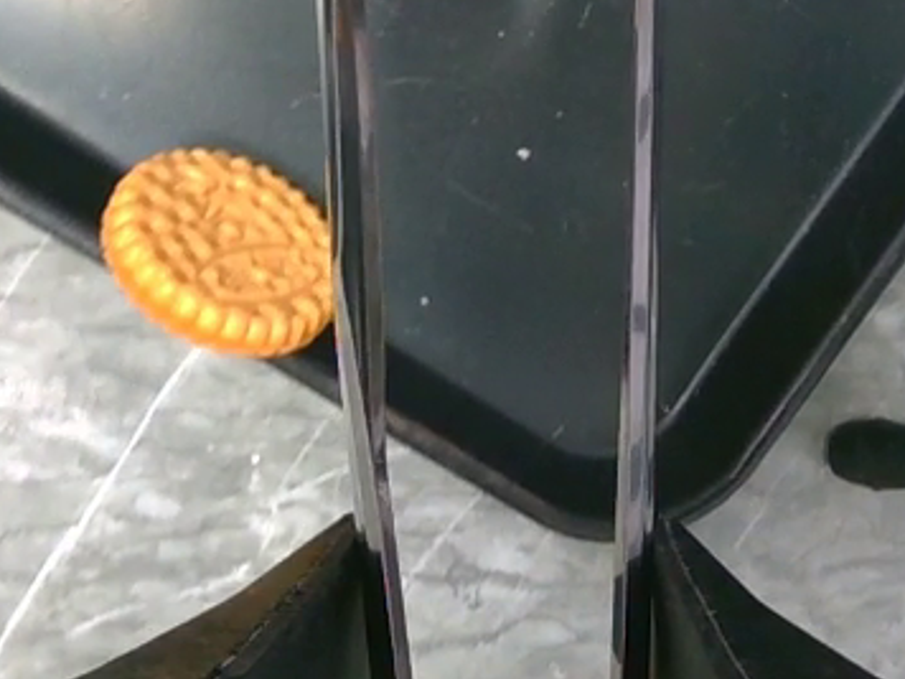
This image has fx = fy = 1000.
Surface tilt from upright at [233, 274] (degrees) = 35
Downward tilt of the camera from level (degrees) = 77
